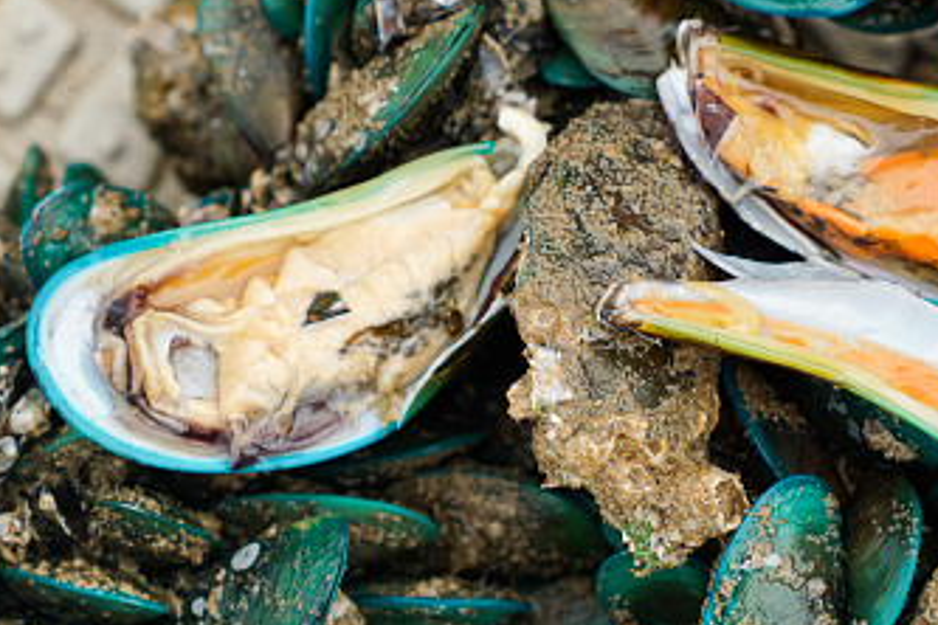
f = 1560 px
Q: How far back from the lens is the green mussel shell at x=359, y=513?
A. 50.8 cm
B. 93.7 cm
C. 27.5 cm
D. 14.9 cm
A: C. 27.5 cm
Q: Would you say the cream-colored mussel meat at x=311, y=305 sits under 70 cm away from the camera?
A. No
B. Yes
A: B. Yes
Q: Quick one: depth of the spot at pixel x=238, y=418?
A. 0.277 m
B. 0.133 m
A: A. 0.277 m
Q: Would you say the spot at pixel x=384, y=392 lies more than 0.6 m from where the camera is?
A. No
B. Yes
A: A. No
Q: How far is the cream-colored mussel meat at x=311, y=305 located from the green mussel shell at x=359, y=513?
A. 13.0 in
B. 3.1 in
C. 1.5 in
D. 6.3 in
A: C. 1.5 in
